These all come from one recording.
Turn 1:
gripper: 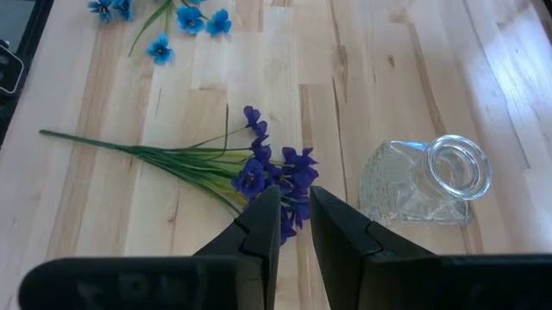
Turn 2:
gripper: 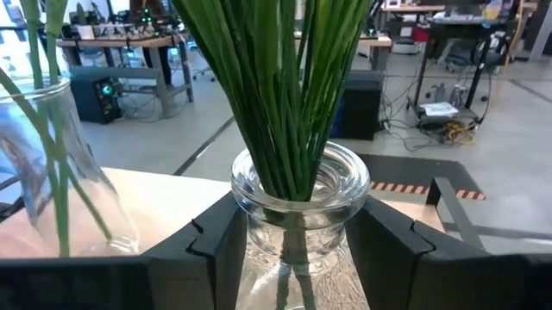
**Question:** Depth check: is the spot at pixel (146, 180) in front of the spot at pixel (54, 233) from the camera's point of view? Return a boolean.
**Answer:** false

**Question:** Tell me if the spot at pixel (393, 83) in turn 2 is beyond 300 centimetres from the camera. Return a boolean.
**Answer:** true

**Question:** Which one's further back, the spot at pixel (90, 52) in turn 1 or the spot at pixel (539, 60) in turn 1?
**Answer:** the spot at pixel (539, 60) in turn 1

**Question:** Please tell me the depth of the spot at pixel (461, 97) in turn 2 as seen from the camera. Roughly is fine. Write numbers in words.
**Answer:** three hundred centimetres

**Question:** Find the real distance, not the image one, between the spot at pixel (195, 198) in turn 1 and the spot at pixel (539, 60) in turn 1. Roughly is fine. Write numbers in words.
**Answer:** fifty-one centimetres

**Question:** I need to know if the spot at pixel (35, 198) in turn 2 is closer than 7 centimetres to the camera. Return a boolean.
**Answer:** false

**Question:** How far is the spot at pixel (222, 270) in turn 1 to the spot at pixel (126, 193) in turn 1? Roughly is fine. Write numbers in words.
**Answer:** twenty-nine centimetres

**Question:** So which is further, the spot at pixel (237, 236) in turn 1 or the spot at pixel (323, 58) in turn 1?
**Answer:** the spot at pixel (323, 58) in turn 1

